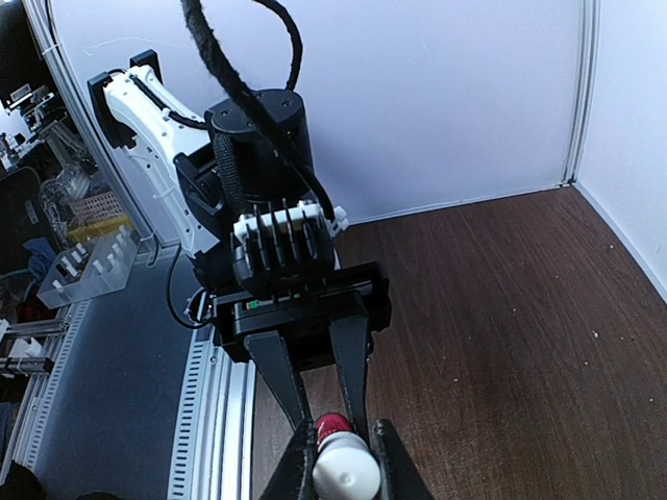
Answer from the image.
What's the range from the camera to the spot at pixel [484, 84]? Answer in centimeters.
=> approximately 58.9 cm
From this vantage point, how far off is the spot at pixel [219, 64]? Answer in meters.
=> approximately 0.089 m
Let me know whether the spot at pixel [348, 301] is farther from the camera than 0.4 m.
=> no
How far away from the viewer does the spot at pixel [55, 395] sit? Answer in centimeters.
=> approximately 51.4 cm
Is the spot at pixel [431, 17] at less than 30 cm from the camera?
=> no
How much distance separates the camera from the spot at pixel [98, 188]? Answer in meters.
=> approximately 0.782 m
